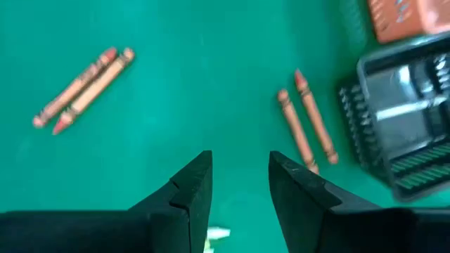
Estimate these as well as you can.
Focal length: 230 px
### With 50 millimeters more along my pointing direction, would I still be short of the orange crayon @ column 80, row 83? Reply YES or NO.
YES

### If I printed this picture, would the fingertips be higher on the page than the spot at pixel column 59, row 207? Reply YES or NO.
YES

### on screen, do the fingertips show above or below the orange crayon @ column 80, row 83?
below

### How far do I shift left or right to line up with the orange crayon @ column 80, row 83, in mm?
129 millimeters left

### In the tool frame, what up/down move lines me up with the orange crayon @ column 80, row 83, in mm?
21 millimeters up

